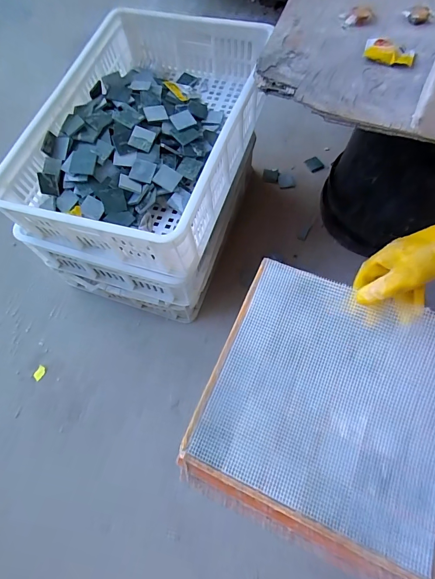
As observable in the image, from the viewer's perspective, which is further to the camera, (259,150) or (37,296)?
(259,150)

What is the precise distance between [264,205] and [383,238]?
0.353m

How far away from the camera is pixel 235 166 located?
2.512 ft

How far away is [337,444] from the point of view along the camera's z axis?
48.1cm

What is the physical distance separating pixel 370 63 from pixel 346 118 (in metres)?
0.170

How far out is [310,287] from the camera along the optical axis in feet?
1.746

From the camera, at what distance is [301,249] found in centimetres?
103.1

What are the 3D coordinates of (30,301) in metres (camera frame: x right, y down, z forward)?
(-0.527, 0.031, 0.966)

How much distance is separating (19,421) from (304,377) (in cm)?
73.8

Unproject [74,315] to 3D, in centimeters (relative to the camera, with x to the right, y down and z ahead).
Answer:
(-39.4, 7.0, 95.0)

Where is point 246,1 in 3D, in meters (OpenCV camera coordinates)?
(0.167, -1.638, 1.895)

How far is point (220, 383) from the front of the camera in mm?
515

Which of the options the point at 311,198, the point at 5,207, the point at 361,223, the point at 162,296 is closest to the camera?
the point at 5,207

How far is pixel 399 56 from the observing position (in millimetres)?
634

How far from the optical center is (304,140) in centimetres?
116.2

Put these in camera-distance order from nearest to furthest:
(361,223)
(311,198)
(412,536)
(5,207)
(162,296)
(412,536)
(5,207)
(162,296)
(361,223)
(311,198)

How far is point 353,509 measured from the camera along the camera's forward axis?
45.2 cm

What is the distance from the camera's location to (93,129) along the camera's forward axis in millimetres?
713

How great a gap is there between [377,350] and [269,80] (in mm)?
504

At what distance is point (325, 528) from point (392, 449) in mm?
131

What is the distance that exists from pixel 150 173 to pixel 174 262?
214mm

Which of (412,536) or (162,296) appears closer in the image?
(412,536)

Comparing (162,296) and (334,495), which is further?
(162,296)
